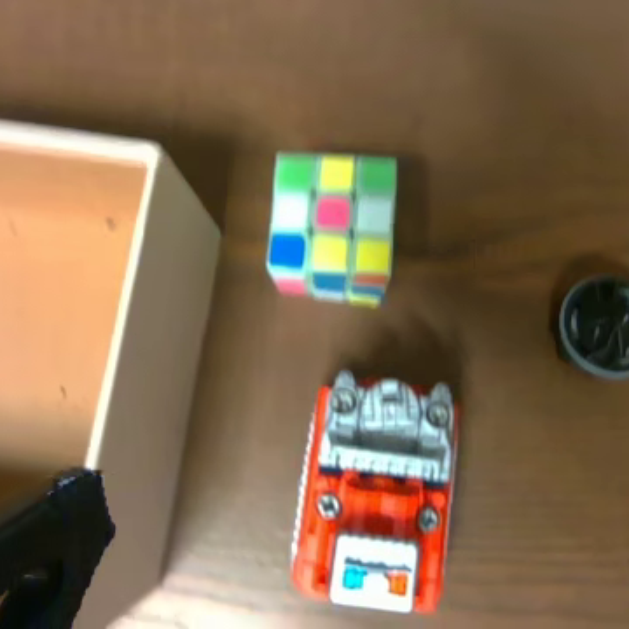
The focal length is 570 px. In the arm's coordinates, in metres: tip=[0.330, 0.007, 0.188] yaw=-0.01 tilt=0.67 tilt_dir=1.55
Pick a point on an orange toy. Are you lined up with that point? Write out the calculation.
Orange toy: pixel (380, 456)
Spot straight below the gripper: (362, 479)
Gap right in the picture ≈ 0.007 m
Gap up in the picture ≈ 0.009 m
Picture right, in the arm's axes = (cos(yaw), sin(yaw)) = (cos(-0.01), sin(-0.01)) = (1.000, -0.010)
Picture up, in the arm's axes = (-sin(yaw), cos(yaw)) = (0.010, 1.000)
Move = gap right × picture right + gap up × picture up = 0.007 × (1.000, -0.010) + 0.009 × (0.010, 1.000) = (0.007, 0.009) m
Goal = tip + move = (0.330, 0.007) + (0.007, 0.009) = (0.337, 0.016) m
Length of the move = √(0.007² + 0.009²) = 0.011 m
Lined up (within 0.02 m)? 0.011 < 0.02, so yes
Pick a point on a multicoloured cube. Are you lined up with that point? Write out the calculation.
Multicoloured cube: pixel (329, 261)
Spot straight below the gripper: (362, 479)
Gap right in the picture ≈ -0.016 m
Gap up in the picture ≈ 0.092 m
Picture right, in the arm's axes = (cos(yaw), sin(yaw)) = (cos(-0.01), sin(-0.01)) = (1.000, -0.010)
Picture up, in the arm's axes = (-sin(yaw), cos(yaw)) = (0.010, 1.000)
Move = gap right × picture right + gap up × picture up = -0.016 × (1.000, -0.010) + 0.092 × (0.010, 1.000) = (-0.015, 0.092) m
Goal = tip + move = (0.330, 0.007) + (-0.015, 0.092) = (0.315, 0.099) m
Length of the move = √((-0.015)² + 0.092²) = 0.093 m
Lined up (within 0.02 m)? 0.093 ≥ 0.02, so no
